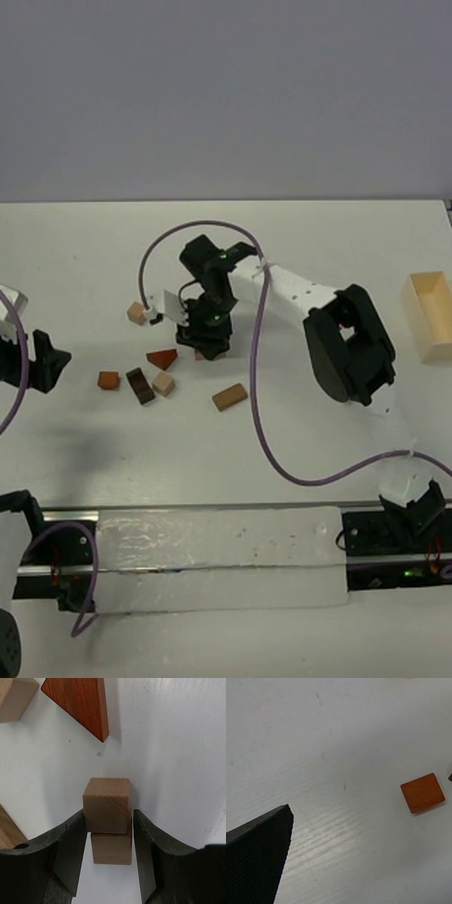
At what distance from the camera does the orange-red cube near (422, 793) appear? 32.0 centimetres, roughly.
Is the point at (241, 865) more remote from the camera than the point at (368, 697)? nope
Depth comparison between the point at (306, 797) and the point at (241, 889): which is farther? The point at (306, 797) is deeper.
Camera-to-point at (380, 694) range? Somewhere near 36.6 centimetres.
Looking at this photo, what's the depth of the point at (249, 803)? Its depth is about 35.0 centimetres.
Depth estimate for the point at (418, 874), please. The point at (418, 874) sits about 31.9 centimetres away.
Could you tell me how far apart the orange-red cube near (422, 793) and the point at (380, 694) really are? The distance is about 12.3 centimetres.
